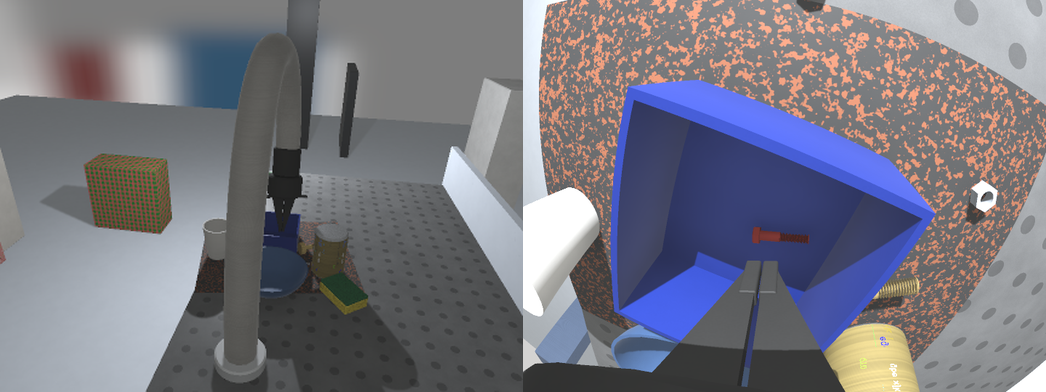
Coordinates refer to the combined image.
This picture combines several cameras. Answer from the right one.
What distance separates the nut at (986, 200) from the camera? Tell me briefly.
I'd say 14.0 centimeters.
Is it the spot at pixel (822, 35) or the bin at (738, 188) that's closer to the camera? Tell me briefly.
The spot at pixel (822, 35) is nearer.
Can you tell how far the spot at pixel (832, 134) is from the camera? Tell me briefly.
It's about 12.8 centimeters away.
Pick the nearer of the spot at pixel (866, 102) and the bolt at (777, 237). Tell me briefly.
the spot at pixel (866, 102)
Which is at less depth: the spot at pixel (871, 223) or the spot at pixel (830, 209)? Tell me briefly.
The spot at pixel (871, 223).
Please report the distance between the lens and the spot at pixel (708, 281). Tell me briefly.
17.3 centimeters or so.
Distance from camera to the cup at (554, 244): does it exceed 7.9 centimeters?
yes
